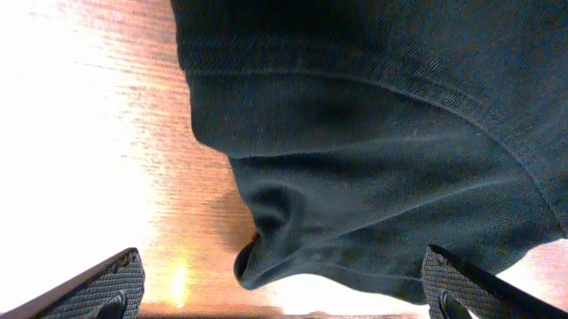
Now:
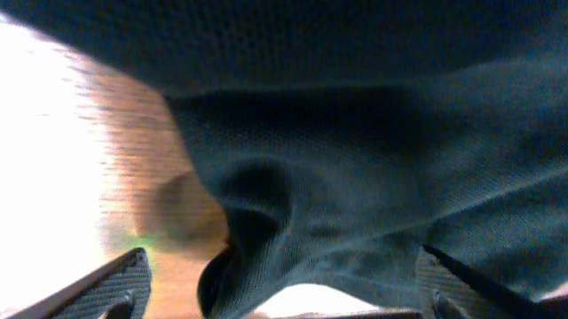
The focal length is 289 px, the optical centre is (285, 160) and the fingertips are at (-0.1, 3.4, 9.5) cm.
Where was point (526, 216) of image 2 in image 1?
[445, 223]
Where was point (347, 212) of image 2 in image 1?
[325, 216]
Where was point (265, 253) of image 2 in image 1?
[275, 237]
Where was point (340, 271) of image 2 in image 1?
[329, 262]
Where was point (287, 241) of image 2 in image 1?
[289, 233]
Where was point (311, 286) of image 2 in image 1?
[312, 277]
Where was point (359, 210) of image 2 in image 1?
[332, 215]
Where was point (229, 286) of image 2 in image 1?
[254, 257]
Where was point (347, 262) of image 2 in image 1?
[333, 255]
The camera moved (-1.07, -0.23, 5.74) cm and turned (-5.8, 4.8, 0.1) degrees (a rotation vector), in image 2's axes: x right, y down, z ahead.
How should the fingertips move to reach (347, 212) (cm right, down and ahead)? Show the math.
In image 1: (325, 216)
Lens distortion: small
Without the rotation = (325, 216) rotated by (5.8, -4.8, -0.1) degrees = (300, 186)
Shift in x = 300 − 347 = -47 px
Pixels from centre = 300 − 285 = 15 px
Depth = (focal length × move right − pixels from centre × move ahead) ÷ shift = (289 × (-1.07) − 15 × 5.74) ÷ (-47) = (-309.23 − 86.1) ÷ (-47) = -395.33 ÷ (-47) = 8.4 cm
Right of the camera = (x − centre x) × depth ÷ focal length = (347 − 285) × 8.4 ÷ 289 = 1.8 cm
Down from the camera = (y − centre y) × depth ÷ focal length = (212 − 160) × 8.4 ÷ 289 = 1.5 cm
Offset = (right, down, depth) − fingertips = (1.8, 1.5, 8.4) − (-0.1, 3.4, 9.5) = (1.9, -1.9, -1.1) cm
Between the fingers? no
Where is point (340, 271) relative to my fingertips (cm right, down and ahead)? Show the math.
In image 1: (329, 262)
Lens distortion: small
Without the rotation = (329, 262) rotated by (5.8, -4.8, -0.1) degrees = (304, 229)
Shift in y = 229 − 271 = -42 px
Pixels from centre = 229 − 160 = 69 px
Depth = (focal length × move down − pixels from centre × move ahead) ÷ shift = (289 × (-0.23) − 69 × 5.74) ÷ (-42) = (-66.47 − 396.06) ÷ (-42) = -462.53 ÷ (-42) = 11.0 cm
Right of the camera = (x − centre x) × depth ÷ focal length = (340 − 285) × 11.0 ÷ 289 = 2.1 cm
Down from the camera = (y − centre y) × depth ÷ focal length = (271 − 160) × 11.0 ÷ 289 = 4.2 cm
Offset = (right, down, depth) − fingertips = (2.1, 4.2, 11.0) − (-0.1, 3.4, 9.5) = (2.2, 0.8, 1.5) cm
Between the fingers? maybe
